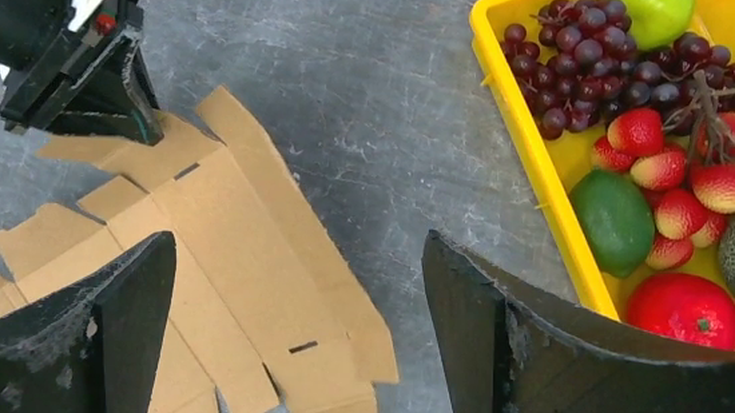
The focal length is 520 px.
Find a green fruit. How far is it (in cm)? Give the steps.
Location: (615, 214)
Endpoints: (594, 170), (637, 266)
Size in pixels = √((637 - 594)² + (266 - 170)²) = 105 px
Real size ≈ 8.4 cm
Distance = focal length · real size / size in pixels = 520 · 8.4 / 105 = 41.6 cm
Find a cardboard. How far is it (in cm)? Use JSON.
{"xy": [273, 314], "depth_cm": 45.6}
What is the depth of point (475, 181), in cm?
48.7
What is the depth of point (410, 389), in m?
0.46
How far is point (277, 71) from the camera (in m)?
0.51
